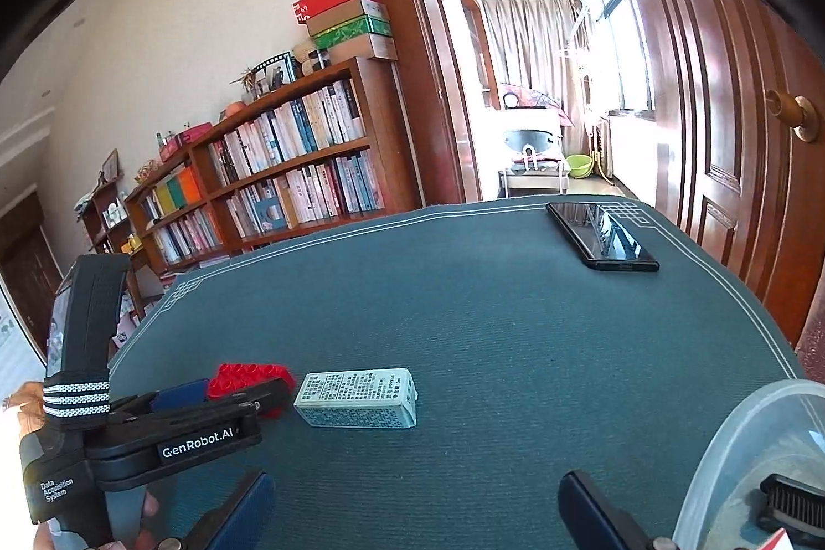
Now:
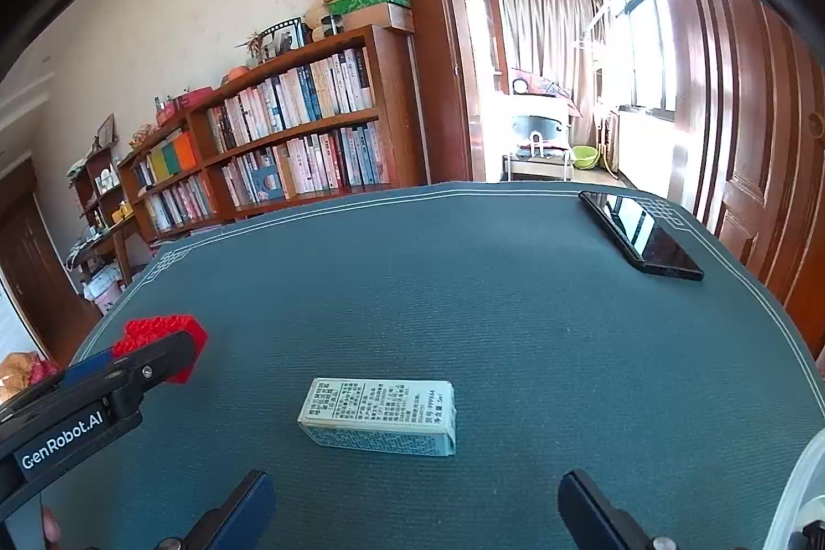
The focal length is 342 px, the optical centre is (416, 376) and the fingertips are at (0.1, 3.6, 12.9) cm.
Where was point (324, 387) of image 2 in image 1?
[313, 379]
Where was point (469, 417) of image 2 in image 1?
[426, 397]
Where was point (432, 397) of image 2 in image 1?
[392, 380]
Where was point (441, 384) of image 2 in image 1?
[400, 370]
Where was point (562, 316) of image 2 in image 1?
[519, 314]
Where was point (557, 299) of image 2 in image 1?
[517, 300]
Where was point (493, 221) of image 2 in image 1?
[468, 238]
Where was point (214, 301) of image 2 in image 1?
[227, 324]
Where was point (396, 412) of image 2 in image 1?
[365, 392]
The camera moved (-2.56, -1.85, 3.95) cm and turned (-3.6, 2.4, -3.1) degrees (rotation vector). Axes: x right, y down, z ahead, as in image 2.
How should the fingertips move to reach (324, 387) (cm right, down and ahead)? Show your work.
Match in image 1: (313, 379)
Lens distortion: small
Without the rotation = (313, 379) rotated by (3.6, -2.4, 3.1) degrees = (298, 351)
Shift in y = 351 - 387 = -36 px
Pixels from centre = 351 - 376 = -25 px
Depth = (focal length · move down - pixels from centre · move ahead) / shift = (342 · (-1.85) - (-25) · 3.95) / (-36) = (-632.7 - (-98.75)) / (-36) = -533.95 / (-36) = 14.8 cm
Right of the camera = (x - centre x) · depth / focal length = (324 - 416) · 14.8 / 342 = -4.0 cm
Down from the camera = (y - centre y) · depth / focal length = (387 - 376) · 14.8 / 342 = 0.5 cm
From the fingertips = (right, down, depth) - fingertips = (-4.0, 0.5, 14.8) - (0.1, 3.6, 12.9) = (-4.1, -3.1, 1.9) cm
Between the fingers? no
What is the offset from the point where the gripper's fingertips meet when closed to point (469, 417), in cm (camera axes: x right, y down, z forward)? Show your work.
Match in image 1: (426, 397)
Lens distortion: small
Without the rotation = (426, 397) rotated by (3.6, -2.4, 3.1) degrees = (411, 376)
Shift in x = 411 - 469 = -58 px
Pixels from centre = 411 - 416 = -5 px
Depth = (focal length · move right - pixels from centre · move ahead) / shift = (342 · (-2.56) - (-5) · 3.95) / (-58) = (-875.52 - (-19.75)) / (-58) = -855.77 / (-58) = 14.8 cm
Right of the camera = (x - centre x) · depth / focal length = (469 - 416) · 14.8 / 342 = 2.3 cm
Down from the camera = (y - centre y) · depth / focal length = (417 - 376) · 14.8 / 342 = 1.8 cm
From the fingertips = (right, down, depth) - fingertips = (2.3, 1.8, 14.8) - (0.1, 3.6, 12.9) = (2.2, -1.8, 1.9) cm
Between the fingers? no
